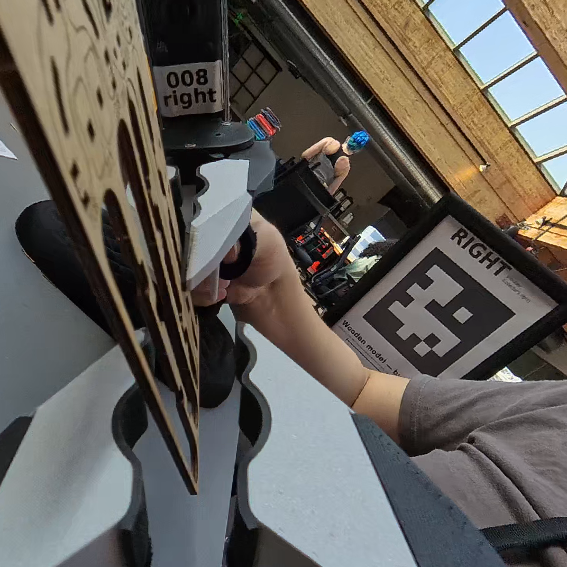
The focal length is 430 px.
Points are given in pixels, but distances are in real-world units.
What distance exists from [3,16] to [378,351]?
2.435 feet

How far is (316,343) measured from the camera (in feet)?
1.304

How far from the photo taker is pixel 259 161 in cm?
24.5

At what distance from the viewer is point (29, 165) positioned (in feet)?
1.085

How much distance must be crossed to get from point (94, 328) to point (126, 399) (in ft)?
0.551

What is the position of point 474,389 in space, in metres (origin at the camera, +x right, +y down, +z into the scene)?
(0.166, 0.100, 0.410)

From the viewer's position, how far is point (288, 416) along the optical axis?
92 mm

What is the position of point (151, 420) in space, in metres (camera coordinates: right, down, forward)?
(-0.072, 0.076, 0.215)

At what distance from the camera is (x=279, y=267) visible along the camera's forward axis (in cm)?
32.1

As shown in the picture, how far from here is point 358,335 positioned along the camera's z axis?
76.0cm

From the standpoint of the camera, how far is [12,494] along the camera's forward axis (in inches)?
2.44

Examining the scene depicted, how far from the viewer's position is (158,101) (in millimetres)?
274

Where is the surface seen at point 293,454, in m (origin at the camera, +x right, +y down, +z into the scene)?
(0.002, 0.034, 0.081)

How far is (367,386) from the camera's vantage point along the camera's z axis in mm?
443
